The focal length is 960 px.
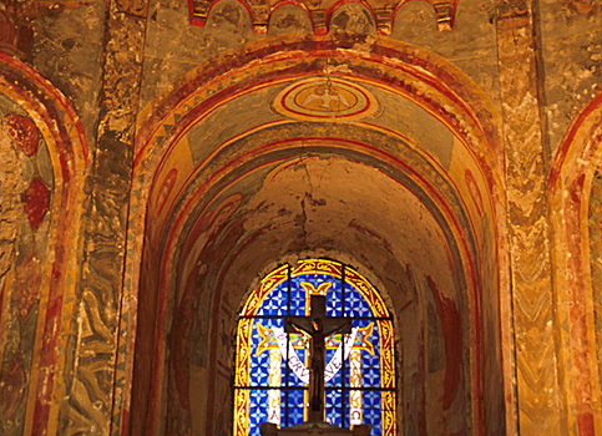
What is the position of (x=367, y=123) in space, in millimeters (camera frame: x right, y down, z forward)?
(760, -1082, 11005)

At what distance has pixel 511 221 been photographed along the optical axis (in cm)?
888

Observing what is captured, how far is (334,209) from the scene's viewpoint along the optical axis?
509 inches

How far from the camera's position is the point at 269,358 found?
13377mm

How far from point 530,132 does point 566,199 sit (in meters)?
0.75

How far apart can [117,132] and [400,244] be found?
4810mm

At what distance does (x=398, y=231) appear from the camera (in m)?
12.5

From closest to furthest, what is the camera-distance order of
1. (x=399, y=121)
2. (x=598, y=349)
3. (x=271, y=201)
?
1. (x=598, y=349)
2. (x=399, y=121)
3. (x=271, y=201)

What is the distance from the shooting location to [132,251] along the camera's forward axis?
894cm

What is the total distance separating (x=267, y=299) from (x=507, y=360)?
224 inches

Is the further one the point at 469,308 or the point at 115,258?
the point at 469,308

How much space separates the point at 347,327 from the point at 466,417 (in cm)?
170

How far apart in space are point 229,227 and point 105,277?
147 inches

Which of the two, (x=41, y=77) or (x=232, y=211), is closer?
(x=41, y=77)

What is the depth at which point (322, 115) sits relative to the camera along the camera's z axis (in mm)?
10964

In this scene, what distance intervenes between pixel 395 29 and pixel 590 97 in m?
2.13

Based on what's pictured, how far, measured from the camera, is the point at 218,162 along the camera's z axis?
36.1 ft

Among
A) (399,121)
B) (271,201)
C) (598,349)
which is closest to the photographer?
(598,349)

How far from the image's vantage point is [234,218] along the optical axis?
12.3 meters

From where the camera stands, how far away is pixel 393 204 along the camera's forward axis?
39.6 ft

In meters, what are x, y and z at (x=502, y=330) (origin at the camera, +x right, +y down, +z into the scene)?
(1.82, 1.02, 8.66)

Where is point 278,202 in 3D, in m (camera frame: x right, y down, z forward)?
(-0.30, -0.21, 12.63)

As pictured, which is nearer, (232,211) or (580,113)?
(580,113)
